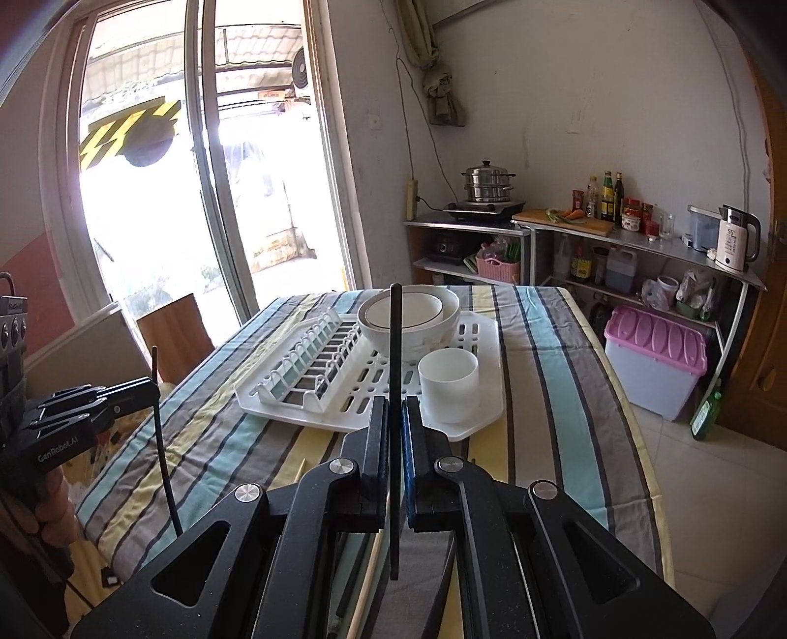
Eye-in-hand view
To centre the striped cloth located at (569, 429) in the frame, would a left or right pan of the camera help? Right
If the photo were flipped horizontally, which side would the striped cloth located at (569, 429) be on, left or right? Left
